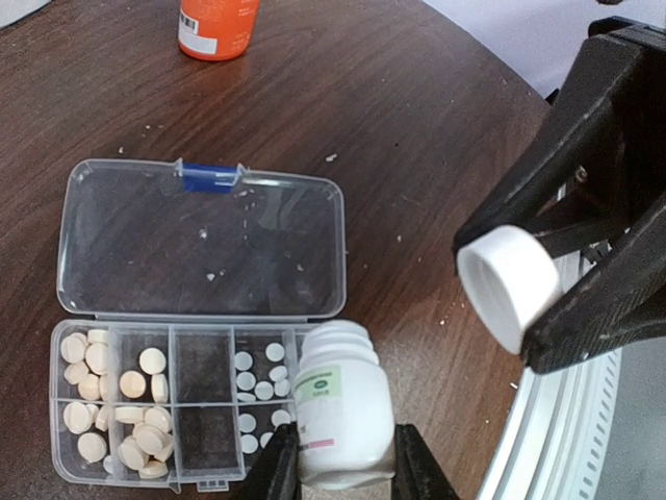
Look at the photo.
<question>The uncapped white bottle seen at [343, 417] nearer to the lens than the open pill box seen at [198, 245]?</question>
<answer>yes</answer>
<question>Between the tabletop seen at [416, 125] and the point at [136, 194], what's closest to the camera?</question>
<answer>point at [136, 194]</answer>
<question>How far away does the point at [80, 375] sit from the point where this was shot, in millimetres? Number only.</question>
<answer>109</answer>
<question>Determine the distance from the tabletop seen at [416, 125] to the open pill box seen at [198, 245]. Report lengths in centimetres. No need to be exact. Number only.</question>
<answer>19</answer>
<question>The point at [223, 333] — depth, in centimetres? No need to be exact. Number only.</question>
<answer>14</answer>
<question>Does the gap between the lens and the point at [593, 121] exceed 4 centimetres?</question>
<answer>yes</answer>
